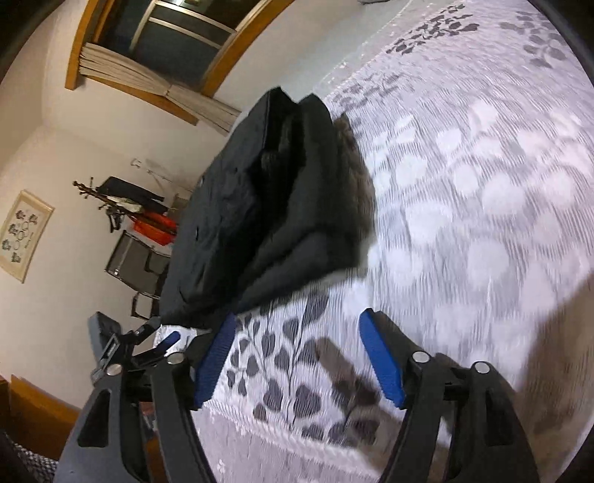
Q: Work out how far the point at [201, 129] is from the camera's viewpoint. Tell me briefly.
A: Depth: 193.3 centimeters.
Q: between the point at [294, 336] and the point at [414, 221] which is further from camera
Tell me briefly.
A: The point at [294, 336] is the more distant one.
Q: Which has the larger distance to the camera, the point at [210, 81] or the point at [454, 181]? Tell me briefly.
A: It would be the point at [210, 81].
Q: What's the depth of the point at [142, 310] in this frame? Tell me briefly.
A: Around 170.7 centimeters.
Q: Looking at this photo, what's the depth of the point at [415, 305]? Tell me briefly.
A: I'd say 8.9 centimeters.
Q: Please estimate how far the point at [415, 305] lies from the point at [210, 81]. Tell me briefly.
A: 223.0 centimeters
